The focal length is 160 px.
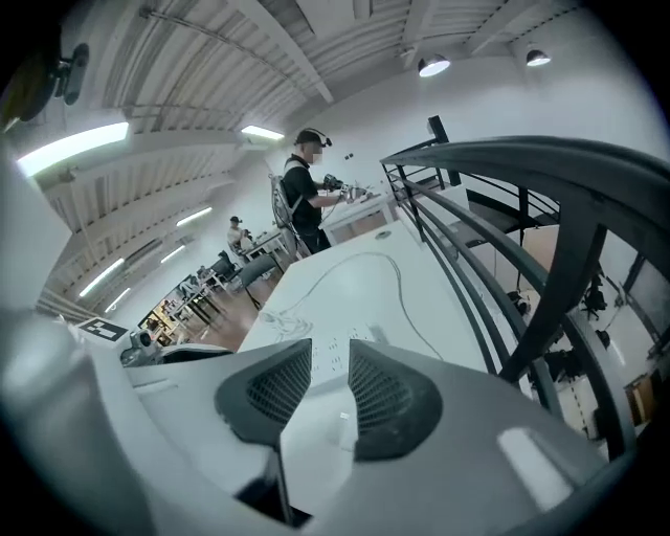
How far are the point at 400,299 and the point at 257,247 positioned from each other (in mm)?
3144

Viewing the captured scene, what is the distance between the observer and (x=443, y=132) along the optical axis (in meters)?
1.603

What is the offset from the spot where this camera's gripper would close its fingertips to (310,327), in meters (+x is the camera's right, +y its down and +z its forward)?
(-0.049, 0.110, 0.275)

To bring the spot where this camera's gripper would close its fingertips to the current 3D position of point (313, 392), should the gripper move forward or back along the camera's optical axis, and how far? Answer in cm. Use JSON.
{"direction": "forward", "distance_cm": 12.9}

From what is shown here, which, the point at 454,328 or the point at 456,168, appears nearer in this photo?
the point at 454,328

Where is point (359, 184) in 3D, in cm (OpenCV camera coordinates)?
(66.0, -190.4, 356.1)

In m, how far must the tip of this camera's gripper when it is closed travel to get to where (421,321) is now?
0.225

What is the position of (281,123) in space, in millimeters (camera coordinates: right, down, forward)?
(-1190, -3261, 2846)

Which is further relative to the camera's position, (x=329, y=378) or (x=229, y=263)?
(x=229, y=263)

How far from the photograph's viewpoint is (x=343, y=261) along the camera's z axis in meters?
0.584

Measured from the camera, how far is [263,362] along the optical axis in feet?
0.208

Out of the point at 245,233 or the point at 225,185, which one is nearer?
the point at 245,233

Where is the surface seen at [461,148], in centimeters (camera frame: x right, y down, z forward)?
(29.2, -26.2, 24.9)

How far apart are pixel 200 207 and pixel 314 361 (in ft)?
18.868

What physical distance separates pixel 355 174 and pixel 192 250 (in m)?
6.343

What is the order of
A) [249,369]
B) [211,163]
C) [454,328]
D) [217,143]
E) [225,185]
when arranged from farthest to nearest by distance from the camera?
[225,185], [211,163], [217,143], [454,328], [249,369]

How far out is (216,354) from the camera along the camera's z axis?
156 mm

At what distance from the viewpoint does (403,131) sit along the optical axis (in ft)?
8.476

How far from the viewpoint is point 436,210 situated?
2.120 meters

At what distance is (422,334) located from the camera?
0.755 ft

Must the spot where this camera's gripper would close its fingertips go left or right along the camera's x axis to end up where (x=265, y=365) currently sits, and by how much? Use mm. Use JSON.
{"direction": "left", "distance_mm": 24}

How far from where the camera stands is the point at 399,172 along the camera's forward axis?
1147mm

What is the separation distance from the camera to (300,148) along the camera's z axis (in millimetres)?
1064

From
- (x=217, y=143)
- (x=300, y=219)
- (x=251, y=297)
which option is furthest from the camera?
(x=217, y=143)

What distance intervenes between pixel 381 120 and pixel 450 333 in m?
4.013

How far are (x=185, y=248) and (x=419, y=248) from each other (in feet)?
24.482

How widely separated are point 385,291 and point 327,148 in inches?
156.07
